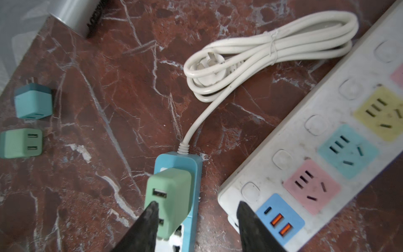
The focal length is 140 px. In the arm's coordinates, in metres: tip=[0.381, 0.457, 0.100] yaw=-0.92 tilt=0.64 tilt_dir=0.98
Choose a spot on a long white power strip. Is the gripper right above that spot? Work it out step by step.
Long white power strip: pixel (327, 130)
Spot straight below the gripper: (210, 179)
Gap right in the picture: about 0.112 m
Gap up in the picture: about 0.051 m
Picture right, in the arm's axes = (cos(yaw), sin(yaw)) = (cos(-0.92), sin(-0.92)) = (0.606, -0.796)
Picture up, in the arm's axes = (-sin(yaw), cos(yaw)) = (0.796, 0.606)
Move = gap right * picture right + gap up * picture up = 0.112 * (0.606, -0.796) + 0.051 * (0.796, 0.606) = (0.108, -0.058) m
New position = tip + move = (0.381, 0.457) + (0.108, -0.058) = (0.489, 0.399) m
Distance to move = sqrt(0.108^2 + (-0.058)^2) = 0.123 m
Lined up (within 0.02 m)? 0.123 >= 0.02, so no
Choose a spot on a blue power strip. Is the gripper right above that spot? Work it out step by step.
Blue power strip: pixel (193, 170)
Spot straight below the gripper: (210, 179)
Gap right in the picture: about -0.013 m
Gap up in the picture: about 0.015 m
Picture right, in the arm's axes = (cos(yaw), sin(yaw)) = (cos(-0.92), sin(-0.92)) = (0.606, -0.796)
Picture up, in the arm's axes = (-sin(yaw), cos(yaw)) = (0.796, 0.606)
Move = gap right * picture right + gap up * picture up = -0.013 * (0.606, -0.796) + 0.015 * (0.796, 0.606) = (0.004, 0.019) m
New position = tip + move = (0.381, 0.457) + (0.004, 0.019) = (0.385, 0.476) m
Distance to move = sqrt(0.004^2 + 0.019^2) = 0.019 m
Lined up (within 0.02 m)? 0.019 < 0.02, so yes
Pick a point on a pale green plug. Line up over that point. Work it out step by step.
Pale green plug: pixel (168, 196)
Spot straight below the gripper: (210, 179)
Gap right in the picture: about -0.021 m
Gap up in the picture: about 0.004 m
Picture right, in the arm's axes = (cos(yaw), sin(yaw)) = (cos(-0.92), sin(-0.92)) = (0.606, -0.796)
Picture up, in the arm's axes = (-sin(yaw), cos(yaw)) = (0.796, 0.606)
Move = gap right * picture right + gap up * picture up = -0.021 * (0.606, -0.796) + 0.004 * (0.796, 0.606) = (-0.010, 0.019) m
New position = tip + move = (0.381, 0.457) + (-0.010, 0.019) = (0.371, 0.476) m
Distance to move = sqrt((-0.010)^2 + 0.019^2) = 0.021 m
Lined up before moving (within 0.02 m)? 0.021 >= 0.02, so no
